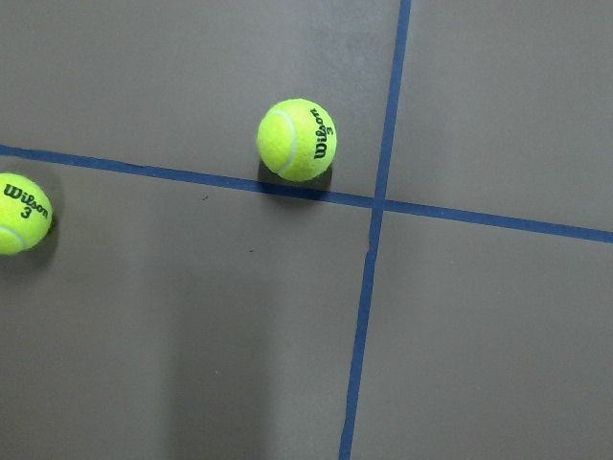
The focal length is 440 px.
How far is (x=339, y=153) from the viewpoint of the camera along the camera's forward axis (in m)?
0.411

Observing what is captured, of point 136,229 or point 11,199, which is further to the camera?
point 136,229

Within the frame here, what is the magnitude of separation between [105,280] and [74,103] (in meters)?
0.172

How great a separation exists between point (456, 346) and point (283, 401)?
0.527ft

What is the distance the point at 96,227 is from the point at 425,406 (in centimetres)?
33.9

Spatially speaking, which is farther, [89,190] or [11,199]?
[89,190]

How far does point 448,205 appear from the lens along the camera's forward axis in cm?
40.5

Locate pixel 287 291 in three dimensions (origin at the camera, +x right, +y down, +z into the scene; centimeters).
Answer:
(-1.8, 5.7, 40.1)

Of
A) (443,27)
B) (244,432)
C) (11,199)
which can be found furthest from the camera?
(443,27)

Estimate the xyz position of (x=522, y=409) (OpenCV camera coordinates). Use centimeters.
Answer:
(18.9, 15.9, 38.8)

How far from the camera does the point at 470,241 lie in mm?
402

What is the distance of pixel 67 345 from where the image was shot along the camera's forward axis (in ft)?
1.317

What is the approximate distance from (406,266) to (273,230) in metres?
0.125

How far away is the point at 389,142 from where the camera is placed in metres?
0.411

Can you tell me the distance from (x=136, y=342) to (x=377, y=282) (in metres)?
0.225

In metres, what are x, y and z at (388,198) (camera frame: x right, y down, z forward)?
(0.074, -0.027, 0.406)

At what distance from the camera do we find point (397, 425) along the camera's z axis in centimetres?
38.9

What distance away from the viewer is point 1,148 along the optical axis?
0.419m

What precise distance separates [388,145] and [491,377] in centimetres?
22.7

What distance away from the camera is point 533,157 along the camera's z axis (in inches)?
16.04

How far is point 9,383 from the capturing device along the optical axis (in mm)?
399

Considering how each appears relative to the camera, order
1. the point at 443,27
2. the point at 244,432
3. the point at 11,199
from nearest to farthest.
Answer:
the point at 11,199, the point at 244,432, the point at 443,27

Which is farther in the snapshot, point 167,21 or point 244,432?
point 167,21
